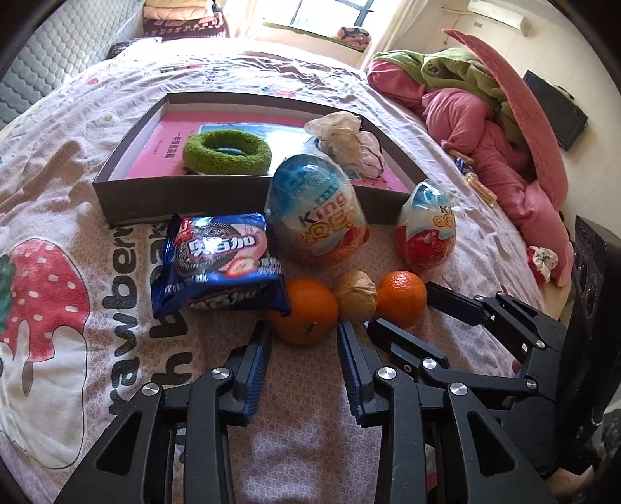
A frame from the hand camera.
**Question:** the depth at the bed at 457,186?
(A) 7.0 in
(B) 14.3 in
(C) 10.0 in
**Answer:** B

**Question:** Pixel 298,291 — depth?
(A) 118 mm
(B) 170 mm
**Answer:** A

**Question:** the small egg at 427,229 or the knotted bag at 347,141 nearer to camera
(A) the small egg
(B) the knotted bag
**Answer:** A

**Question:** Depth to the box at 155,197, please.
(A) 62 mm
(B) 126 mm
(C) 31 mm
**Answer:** B

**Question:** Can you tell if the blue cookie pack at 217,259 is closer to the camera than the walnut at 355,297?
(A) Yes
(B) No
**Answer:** A

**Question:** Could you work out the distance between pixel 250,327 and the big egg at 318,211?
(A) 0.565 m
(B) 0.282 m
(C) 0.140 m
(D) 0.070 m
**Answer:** D

